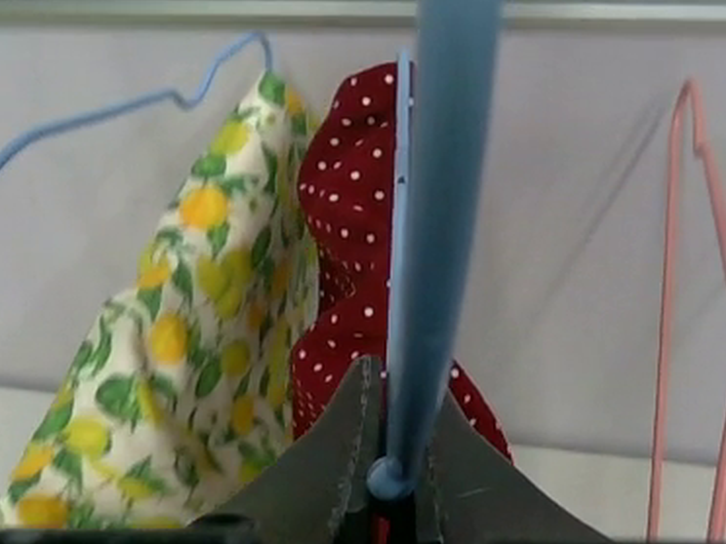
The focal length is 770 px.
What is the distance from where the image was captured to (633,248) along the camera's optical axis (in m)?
0.454

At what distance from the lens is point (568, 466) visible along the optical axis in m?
0.643

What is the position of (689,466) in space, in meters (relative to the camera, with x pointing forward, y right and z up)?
(0.638, 0.275, -0.163)

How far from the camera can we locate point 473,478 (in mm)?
90

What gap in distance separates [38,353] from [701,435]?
54.0cm

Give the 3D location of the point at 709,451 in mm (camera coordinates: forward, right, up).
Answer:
(612, 280, -144)

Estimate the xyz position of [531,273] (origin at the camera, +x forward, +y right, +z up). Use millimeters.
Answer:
(481, 103, 0)

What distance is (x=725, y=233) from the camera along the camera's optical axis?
0.434m

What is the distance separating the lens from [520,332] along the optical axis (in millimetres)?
521

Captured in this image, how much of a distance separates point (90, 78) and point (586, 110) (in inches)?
10.43

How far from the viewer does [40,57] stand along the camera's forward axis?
1.426 ft

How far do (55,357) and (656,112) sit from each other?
502mm

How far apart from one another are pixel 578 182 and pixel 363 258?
0.653 feet

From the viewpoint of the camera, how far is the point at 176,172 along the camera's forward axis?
18.77 inches

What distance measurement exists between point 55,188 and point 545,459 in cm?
44.0

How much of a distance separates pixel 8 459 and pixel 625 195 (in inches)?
23.19

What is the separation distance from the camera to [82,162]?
483 millimetres

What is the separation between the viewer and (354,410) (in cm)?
11.4
